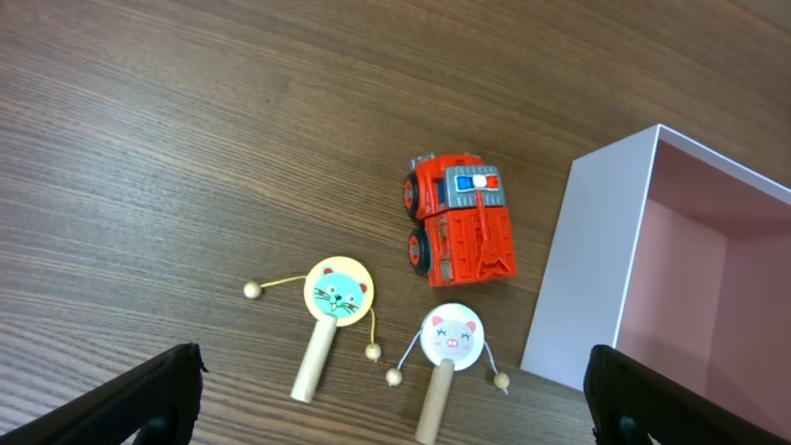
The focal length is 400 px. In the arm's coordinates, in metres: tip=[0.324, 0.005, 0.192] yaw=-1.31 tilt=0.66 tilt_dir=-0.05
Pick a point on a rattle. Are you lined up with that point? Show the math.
Rattle: at (339, 283)
Where the gripper would land if lowered vertically: (328, 316)
Gap right in the picture ≈ 0.007 m
Gap up in the picture ≈ 0.023 m
Picture right, in the arm's axes = (cos(yaw), sin(yaw)) = (cos(-1.31), sin(-1.31)) = (0.258, -0.966)
Picture up, in the arm's axes = (-sin(yaw), cos(yaw)) = (0.966, 0.258)
Move = gap right × picture right + gap up × picture up = 0.007 × (0.258, -0.966) + 0.023 × (0.966, 0.258) = (0.024, -0.001) m
Target = tip + move = (0.324, 0.005) + (0.024, -0.001) = (0.348, 0.004) m
Length of the move = √(0.024² + (-0.001)²) = 0.024 m
Lined up (within 0.02 m)? 0.024 ≥ 0.02, so no
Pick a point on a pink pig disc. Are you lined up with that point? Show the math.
Pink pig disc: at (451, 338)
Where the gripper would land if lowered vertically: (328, 316)
Gap right in the picture ≈ 0.093 m
Gap up in the picture ≈ -0.017 m
Picture right, in the arm's axes = (cos(yaw), sin(yaw)) = (cos(-1.31), sin(-1.31)) = (0.258, -0.966)
Picture up, in the arm's axes = (-sin(yaw), cos(yaw)) = (0.966, 0.258)
Move = gap right × picture right + gap up × picture up = 0.093 × (0.258, -0.966) + (-0.017) × (0.966, 0.258) = (0.008, -0.094) m
Target = tip + move = (0.324, 0.005) + (0.008, -0.094) = (0.332, -0.089) m
Length of the move = √(0.008² + (-0.094)²) = 0.094 m
Lined up (within 0.02 m)? 0.094 ≥ 0.02, so no
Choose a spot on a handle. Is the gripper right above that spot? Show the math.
Handle: at (317, 351)
Where the gripper would land if lowered vertically: (328, 316)
Gap right in the picture ≈ -0.007 m
Gap up in the picture ≈ -0.023 m
Picture right, in the arm's axes = (cos(yaw), sin(yaw)) = (cos(-1.31), sin(-1.31)) = (0.258, -0.966)
Picture up, in the arm's axes = (-sin(yaw), cos(yaw)) = (0.966, 0.258)
Move = gap right × picture right + gap up × picture up = -0.007 × (0.258, -0.966) + (-0.023) × (0.966, 0.258) = (-0.024, 0.001) m
Target = tip + move = (0.324, 0.005) + (-0.024, 0.001) = (0.300, 0.006) m
Length of the move = √((-0.024)² + 0.001²) = 0.024 m
Lined up (within 0.02 m)? 0.024 ≥ 0.02, so no
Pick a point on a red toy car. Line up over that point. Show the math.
Red toy car: at (454, 195)
Where the gripper would land if lowered vertically: (328, 316)
Gap right in the picture ≈ 0.073 m
Gap up in the picture ≈ 0.079 m
Picture right, in the arm's axes = (cos(yaw), sin(yaw)) = (cos(-1.31), sin(-1.31)) = (0.258, -0.966)
Picture up, in the arm's axes = (-sin(yaw), cos(yaw)) = (0.966, 0.258)
Move = gap right × picture right + gap up × picture up = 0.073 × (0.258, -0.966) + 0.079 × (0.966, 0.258) = (0.095, -0.050) m
Target = tip + move = (0.324, 0.005) + (0.095, -0.050) = (0.419, -0.045) m
Length of the move = √(0.095² + (-0.050)²) = 0.107 m
Already lined up (within 0.02 m)? 0.107 ≥ 0.02, so no
